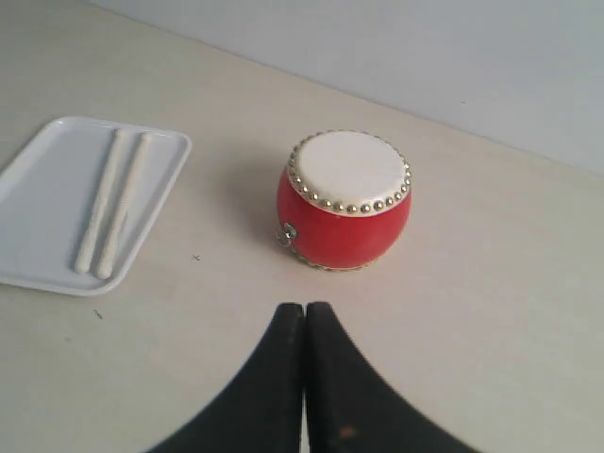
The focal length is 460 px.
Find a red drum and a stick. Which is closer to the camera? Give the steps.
Red drum: at (344, 184), depth ≈ 42.3 cm
Stick: at (89, 241), depth ≈ 49.1 cm
Depths: 42.3 < 49.1
Closer to the camera: red drum
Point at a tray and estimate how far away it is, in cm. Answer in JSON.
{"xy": [49, 184], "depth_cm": 54.6}
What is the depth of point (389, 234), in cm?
44.1
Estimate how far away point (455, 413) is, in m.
0.392
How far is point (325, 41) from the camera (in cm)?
66.0
